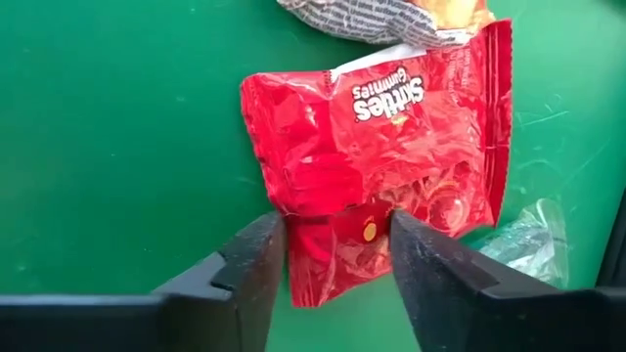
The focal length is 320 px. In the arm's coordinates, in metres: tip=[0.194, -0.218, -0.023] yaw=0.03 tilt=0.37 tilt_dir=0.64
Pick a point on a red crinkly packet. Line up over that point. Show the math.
Red crinkly packet: at (380, 167)
Spot straight below the gripper: (341, 227)
Offset right in the image ≈ 0.003 m
Offset up in the image ≈ 0.023 m
Image right, in the arm's axes = (cos(yaw), sin(yaw)) = (cos(0.03), sin(0.03)) = (1.000, 0.030)
Image up, in the arm's axes = (-sin(yaw), cos(yaw)) = (-0.030, 1.000)
Move = offset right × image right + offset up × image up = 0.003 × (1.000, 0.030) + 0.023 × (-0.030, 1.000) = (0.002, 0.023) m
Target = tip + move = (0.194, -0.218) + (0.002, 0.023) = (0.196, -0.195) m
Distance to move = √(0.002² + 0.023²) = 0.023 m
Already lined up (within 0.02 m)? 0.023 ≥ 0.02, so no
